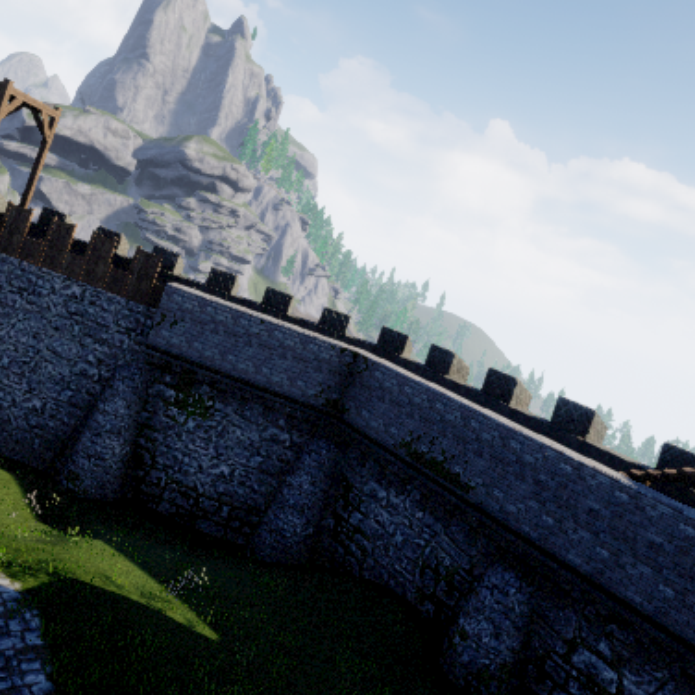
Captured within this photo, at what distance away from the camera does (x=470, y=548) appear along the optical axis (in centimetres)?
1948

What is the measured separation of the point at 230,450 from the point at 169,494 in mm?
3133

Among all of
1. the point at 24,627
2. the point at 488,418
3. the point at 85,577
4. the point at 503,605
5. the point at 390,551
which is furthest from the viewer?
the point at 390,551

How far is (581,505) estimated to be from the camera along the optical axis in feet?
55.4

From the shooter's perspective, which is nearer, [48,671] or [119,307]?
[48,671]

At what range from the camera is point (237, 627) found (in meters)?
16.5

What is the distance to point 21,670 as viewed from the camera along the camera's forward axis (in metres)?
12.0

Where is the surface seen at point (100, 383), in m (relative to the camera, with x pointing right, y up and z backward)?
(-10.29, -1.39, -24.37)

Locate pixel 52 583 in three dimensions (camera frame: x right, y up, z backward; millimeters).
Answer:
(-7148, -5559, -14787)

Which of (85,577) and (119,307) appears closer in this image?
(85,577)

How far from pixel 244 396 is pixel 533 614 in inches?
477

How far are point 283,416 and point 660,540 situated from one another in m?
13.4

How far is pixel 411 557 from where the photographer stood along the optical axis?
20924 mm

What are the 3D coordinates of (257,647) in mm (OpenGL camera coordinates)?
(-2309, -7306, -15890)

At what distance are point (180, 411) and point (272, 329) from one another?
203 inches

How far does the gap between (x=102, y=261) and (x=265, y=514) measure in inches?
477

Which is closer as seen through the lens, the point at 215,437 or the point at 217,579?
the point at 217,579

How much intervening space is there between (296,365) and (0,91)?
16387mm

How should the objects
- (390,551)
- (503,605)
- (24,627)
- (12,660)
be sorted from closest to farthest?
1. (12,660)
2. (24,627)
3. (503,605)
4. (390,551)

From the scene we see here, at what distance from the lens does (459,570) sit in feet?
64.4

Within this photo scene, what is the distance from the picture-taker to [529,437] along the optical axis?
18062 millimetres

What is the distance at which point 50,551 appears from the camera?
16.5 meters

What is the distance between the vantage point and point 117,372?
23.9 m
